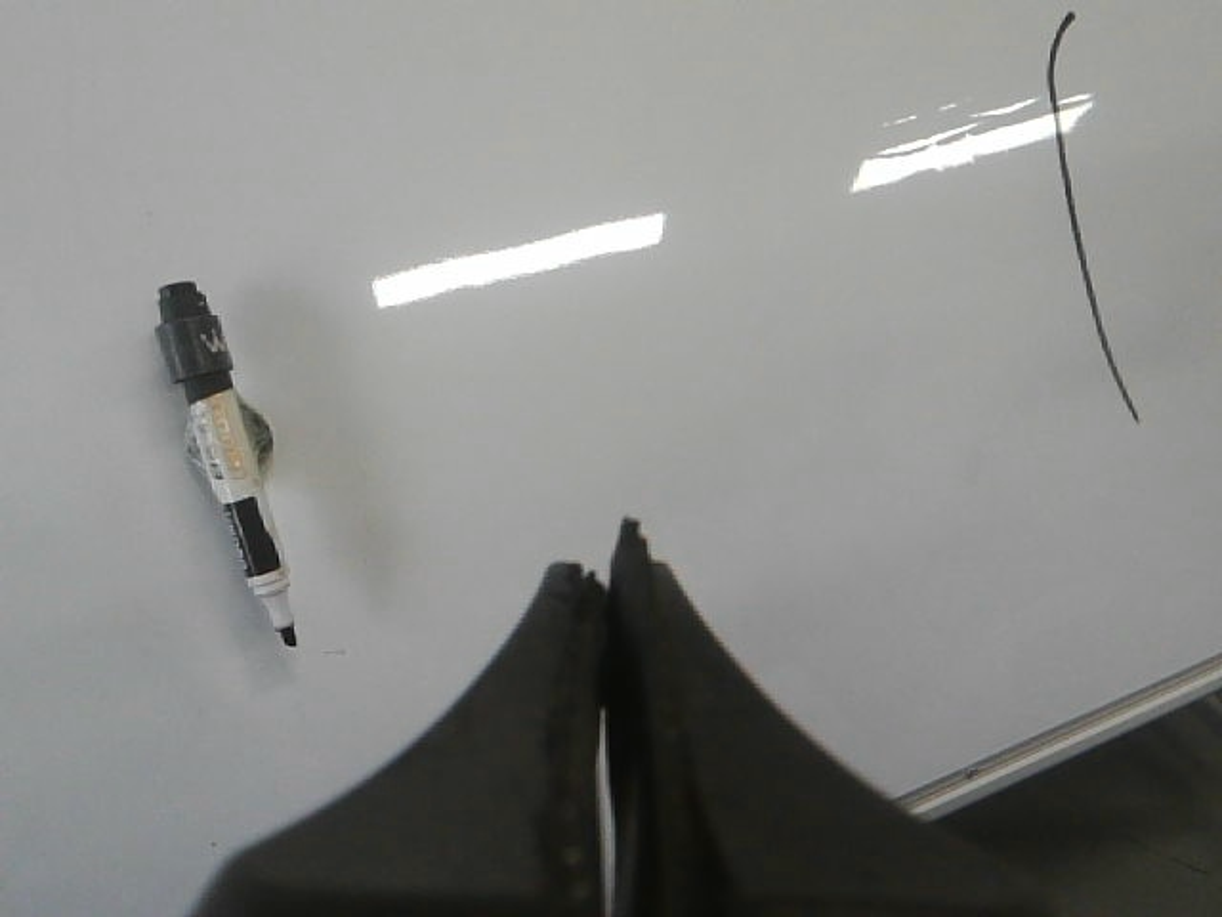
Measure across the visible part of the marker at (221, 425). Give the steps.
True size ~ 13.8 cm
Edges: (172, 283), (295, 639)
Size in pixels = sqrt((295 - 172)**2 + (639 - 283)**2) = 377 px
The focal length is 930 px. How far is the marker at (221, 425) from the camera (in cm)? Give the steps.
Depth = focal length * true size / size in pixels = 930 * 13.8 / 377 = 34.0 cm
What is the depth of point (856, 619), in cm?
44.3
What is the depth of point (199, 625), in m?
0.364
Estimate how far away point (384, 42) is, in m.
0.376
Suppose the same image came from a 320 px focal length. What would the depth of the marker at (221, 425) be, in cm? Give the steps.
Depth = focal length * true size / size in pixels = 320 * 13.8 / 377 = 11.7 cm
